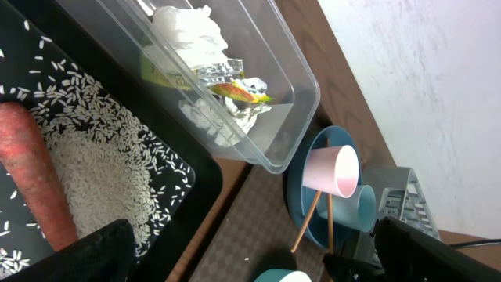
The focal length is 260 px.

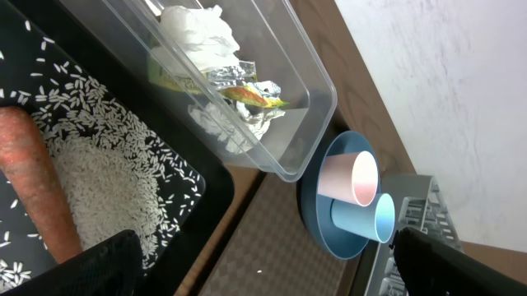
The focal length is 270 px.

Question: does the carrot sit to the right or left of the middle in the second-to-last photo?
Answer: left

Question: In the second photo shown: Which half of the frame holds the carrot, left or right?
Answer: left

